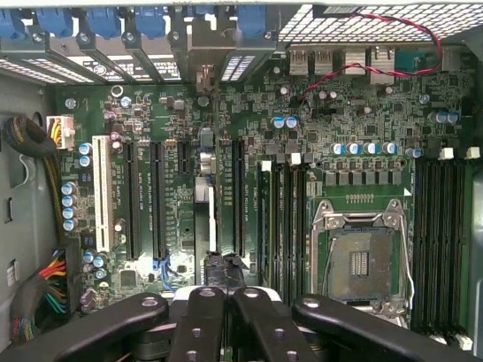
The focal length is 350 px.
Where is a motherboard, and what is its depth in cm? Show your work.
Position in the image: (266, 175)
Edge pixels: (64, 194), (417, 187)
Size in pixels = √((417 - 64)² + (194 - 187)²) = 353 px
True size ≈ 27.3 cm
Depth = focal length × true size / size in pixels = 350 × 27.3 / 353 = 27.1 cm
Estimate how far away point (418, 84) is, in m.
0.267
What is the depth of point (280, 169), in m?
0.256
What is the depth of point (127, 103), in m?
0.262
